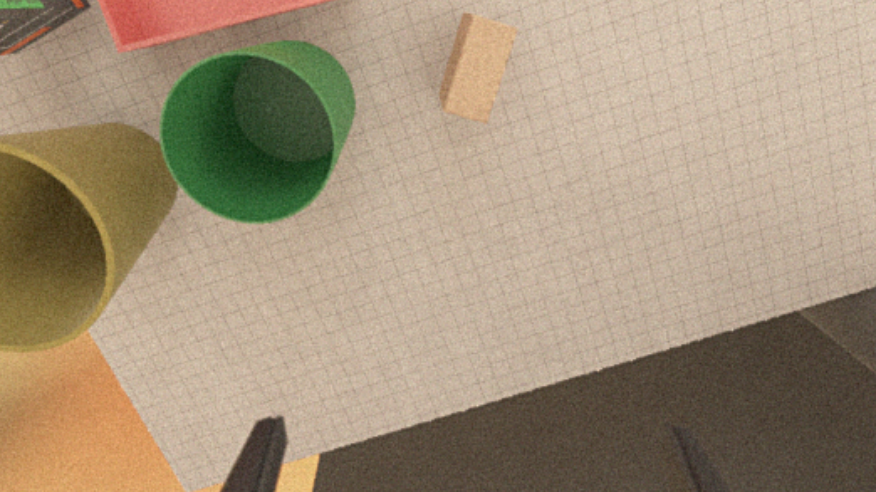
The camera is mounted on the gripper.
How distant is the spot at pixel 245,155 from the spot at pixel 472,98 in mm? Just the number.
119
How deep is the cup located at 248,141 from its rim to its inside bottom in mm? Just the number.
89
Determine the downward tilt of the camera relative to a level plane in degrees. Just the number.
67
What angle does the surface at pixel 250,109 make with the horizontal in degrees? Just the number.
0
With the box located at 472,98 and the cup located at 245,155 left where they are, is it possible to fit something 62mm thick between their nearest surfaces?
no
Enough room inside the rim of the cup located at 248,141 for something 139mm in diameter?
no
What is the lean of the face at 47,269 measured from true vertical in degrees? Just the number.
8
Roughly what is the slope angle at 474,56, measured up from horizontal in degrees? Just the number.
0
